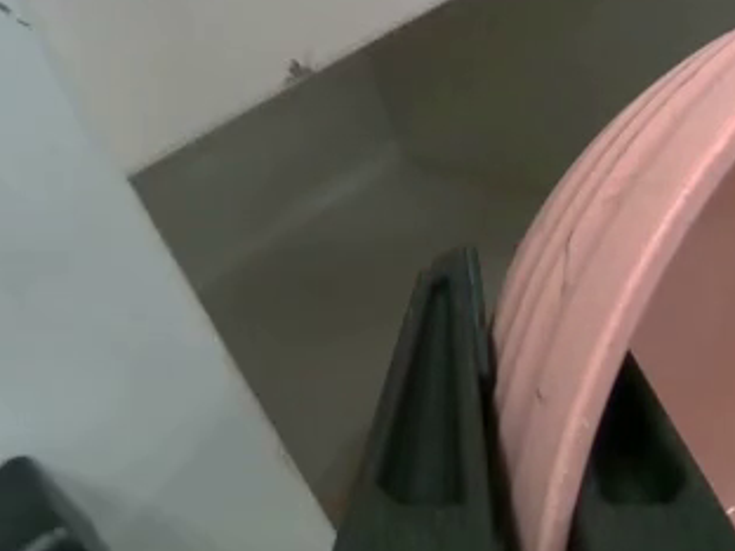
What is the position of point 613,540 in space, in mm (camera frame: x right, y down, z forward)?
(23, 25, 70)

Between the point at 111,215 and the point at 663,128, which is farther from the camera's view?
the point at 111,215

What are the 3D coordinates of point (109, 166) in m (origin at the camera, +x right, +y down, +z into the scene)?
(-0.039, -0.017, 0.124)

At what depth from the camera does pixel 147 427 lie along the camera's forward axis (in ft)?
0.446

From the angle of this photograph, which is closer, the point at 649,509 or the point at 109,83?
the point at 649,509

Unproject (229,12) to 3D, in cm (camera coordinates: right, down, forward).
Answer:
(-2.2, -4.3, 13.2)

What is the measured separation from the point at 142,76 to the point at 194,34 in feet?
0.036

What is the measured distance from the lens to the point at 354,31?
149mm

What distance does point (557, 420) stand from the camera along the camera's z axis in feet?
0.248

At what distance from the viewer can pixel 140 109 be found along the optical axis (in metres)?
0.128

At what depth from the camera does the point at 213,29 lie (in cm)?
13.1

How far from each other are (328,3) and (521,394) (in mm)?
88

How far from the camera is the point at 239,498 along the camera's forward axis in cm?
15.0

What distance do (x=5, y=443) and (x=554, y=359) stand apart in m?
0.088

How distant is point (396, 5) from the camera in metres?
0.153

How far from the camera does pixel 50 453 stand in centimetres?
12.7

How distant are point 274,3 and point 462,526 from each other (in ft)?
0.321

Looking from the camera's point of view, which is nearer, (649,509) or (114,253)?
(649,509)

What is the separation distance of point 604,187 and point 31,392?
9.1cm

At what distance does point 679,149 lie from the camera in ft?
0.260

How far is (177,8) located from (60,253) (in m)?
0.042
